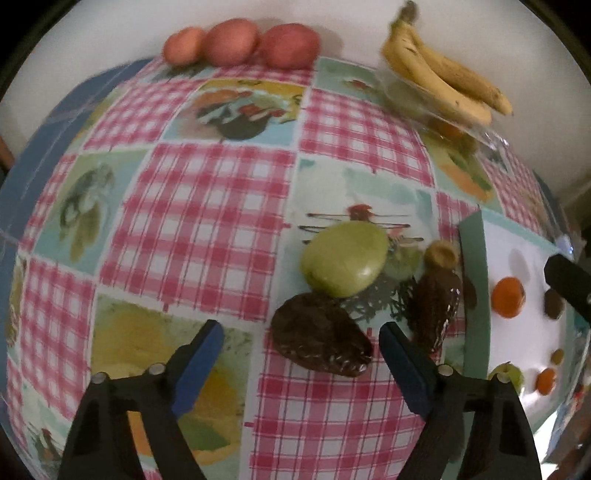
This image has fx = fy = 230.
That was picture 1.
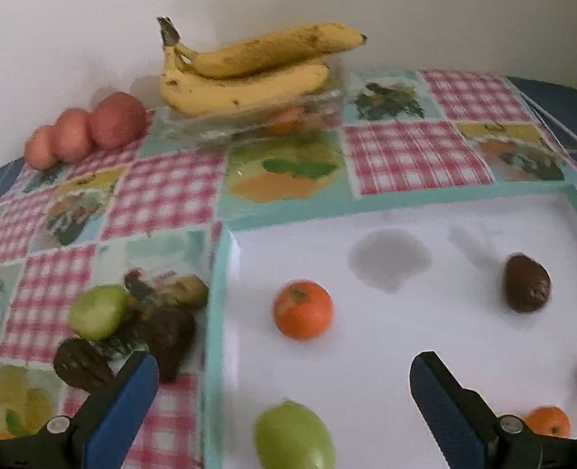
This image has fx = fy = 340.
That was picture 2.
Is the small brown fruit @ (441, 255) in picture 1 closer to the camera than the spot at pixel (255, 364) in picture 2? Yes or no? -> yes
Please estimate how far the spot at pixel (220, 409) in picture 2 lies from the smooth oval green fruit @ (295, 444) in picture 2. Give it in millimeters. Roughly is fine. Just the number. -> 54
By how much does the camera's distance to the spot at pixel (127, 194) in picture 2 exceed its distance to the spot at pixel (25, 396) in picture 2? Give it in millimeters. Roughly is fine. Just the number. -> 123
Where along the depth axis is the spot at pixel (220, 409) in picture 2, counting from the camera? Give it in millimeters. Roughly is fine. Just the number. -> 169
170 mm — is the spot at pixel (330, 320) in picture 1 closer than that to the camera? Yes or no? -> yes
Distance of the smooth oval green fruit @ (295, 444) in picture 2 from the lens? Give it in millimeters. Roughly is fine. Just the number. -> 135
